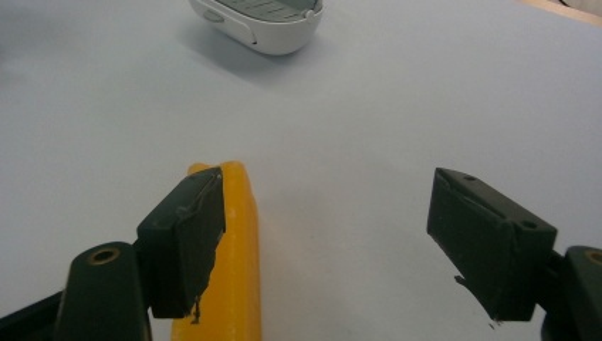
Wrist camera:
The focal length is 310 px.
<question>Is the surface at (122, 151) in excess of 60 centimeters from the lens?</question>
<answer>no</answer>
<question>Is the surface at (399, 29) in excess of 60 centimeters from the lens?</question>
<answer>no</answer>
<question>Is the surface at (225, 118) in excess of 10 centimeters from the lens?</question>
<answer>yes</answer>
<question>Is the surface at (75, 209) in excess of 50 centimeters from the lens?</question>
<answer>no</answer>
